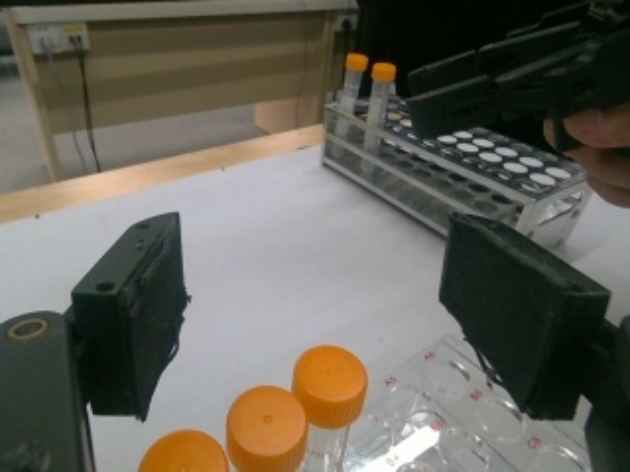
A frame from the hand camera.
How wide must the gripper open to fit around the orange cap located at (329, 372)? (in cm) 2.0
